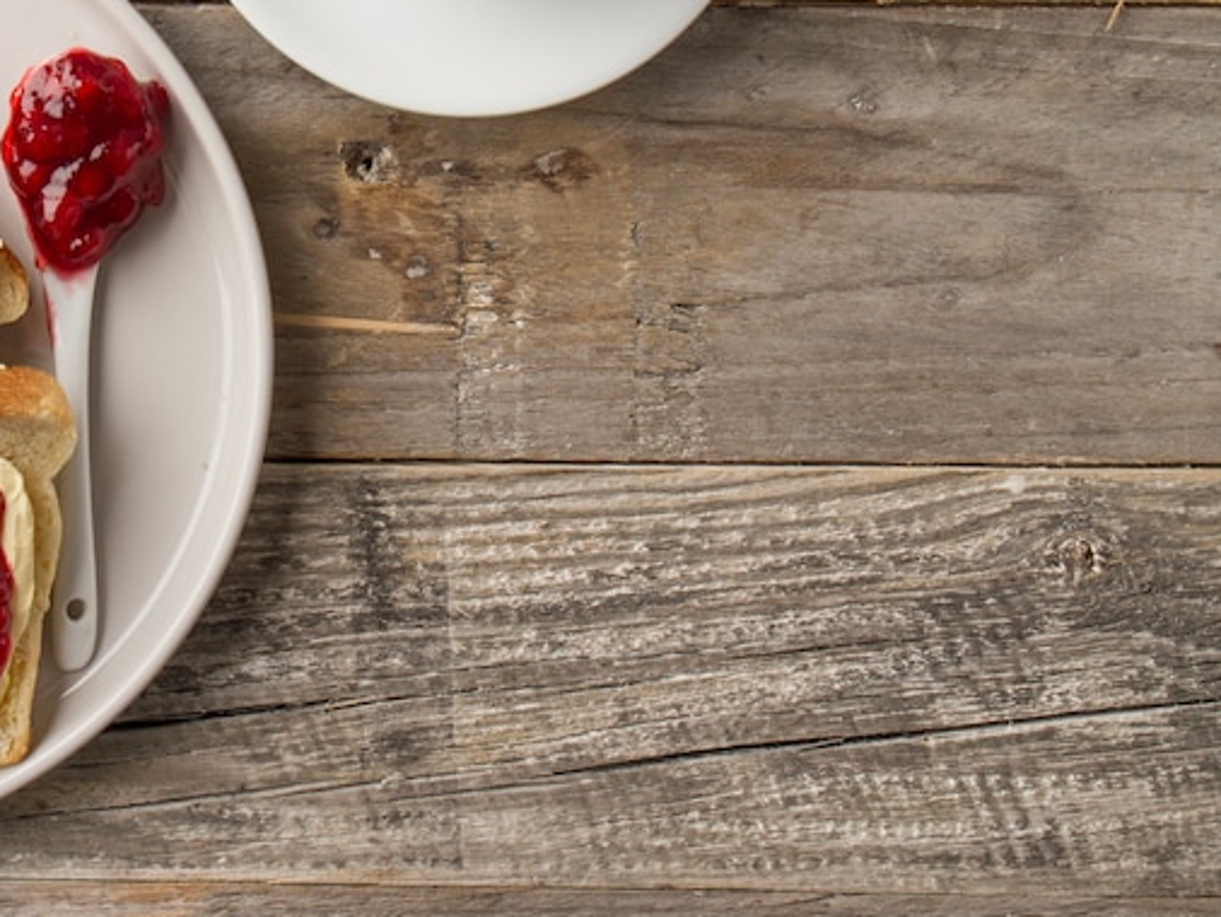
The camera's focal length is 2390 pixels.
Q1. What is the true length of the white ceramic spoon, not its size in pixels?
A1. About 13.5 cm, I think.

